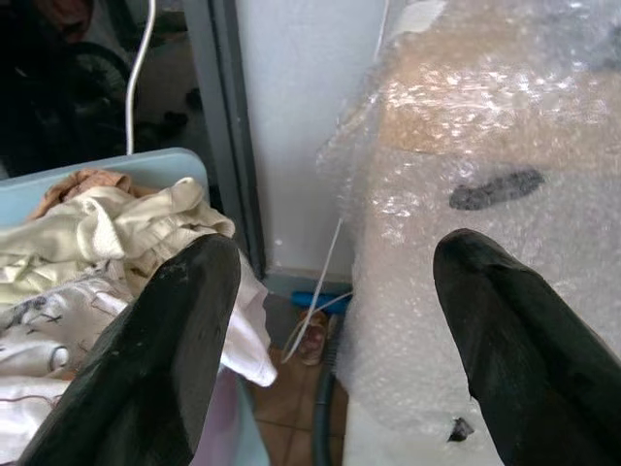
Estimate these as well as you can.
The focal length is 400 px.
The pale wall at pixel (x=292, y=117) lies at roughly 809 millimetres from the camera.
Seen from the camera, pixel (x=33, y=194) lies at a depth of 449 millimetres.
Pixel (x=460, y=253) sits 90 millimetres from the camera.
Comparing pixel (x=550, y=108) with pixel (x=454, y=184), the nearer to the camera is pixel (x=550, y=108).
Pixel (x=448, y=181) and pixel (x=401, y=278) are 84 millimetres apart.
